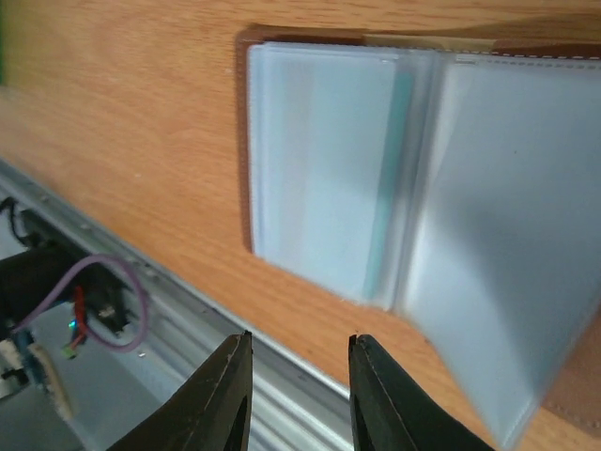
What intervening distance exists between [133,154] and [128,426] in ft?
1.31

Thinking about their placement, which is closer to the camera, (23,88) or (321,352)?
(321,352)

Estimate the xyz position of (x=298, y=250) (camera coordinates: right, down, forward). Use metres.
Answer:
(0.000, 0.012, 0.161)

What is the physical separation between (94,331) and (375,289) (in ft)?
1.14

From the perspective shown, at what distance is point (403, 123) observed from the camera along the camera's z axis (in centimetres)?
11.3

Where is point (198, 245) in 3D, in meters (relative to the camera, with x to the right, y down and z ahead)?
(-0.062, 0.014, 0.229)

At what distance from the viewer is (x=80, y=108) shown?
0.26 meters

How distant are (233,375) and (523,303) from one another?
3.05 inches

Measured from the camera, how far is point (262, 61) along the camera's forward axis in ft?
0.46

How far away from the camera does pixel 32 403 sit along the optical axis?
0.85 m

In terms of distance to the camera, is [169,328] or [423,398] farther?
[169,328]

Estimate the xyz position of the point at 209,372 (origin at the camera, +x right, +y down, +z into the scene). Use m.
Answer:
(-0.017, 0.028, 0.070)

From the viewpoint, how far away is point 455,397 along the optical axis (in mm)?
149

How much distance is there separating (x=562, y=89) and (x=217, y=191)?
156 mm

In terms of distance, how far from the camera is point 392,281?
0.454 ft

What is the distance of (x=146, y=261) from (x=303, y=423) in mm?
176

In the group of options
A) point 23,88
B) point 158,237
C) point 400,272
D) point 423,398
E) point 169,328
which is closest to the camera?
point 423,398

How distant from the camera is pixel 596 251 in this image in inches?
3.32

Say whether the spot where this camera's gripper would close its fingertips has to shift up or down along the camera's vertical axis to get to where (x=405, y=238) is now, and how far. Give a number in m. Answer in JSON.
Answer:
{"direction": "up", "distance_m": 0.028}

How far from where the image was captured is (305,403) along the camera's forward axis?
0.721 ft

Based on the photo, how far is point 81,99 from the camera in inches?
10.21

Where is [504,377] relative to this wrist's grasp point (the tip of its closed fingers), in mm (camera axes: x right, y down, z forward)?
(54, 7, 2)

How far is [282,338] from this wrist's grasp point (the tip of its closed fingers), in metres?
0.12

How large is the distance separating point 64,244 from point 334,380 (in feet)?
1.02

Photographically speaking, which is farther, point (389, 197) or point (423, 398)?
point (389, 197)

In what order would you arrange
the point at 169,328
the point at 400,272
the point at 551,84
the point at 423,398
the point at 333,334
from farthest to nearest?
the point at 169,328 → the point at 333,334 → the point at 400,272 → the point at 551,84 → the point at 423,398

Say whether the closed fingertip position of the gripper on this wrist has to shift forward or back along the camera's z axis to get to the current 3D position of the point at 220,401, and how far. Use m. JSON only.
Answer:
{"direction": "back", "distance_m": 0.031}
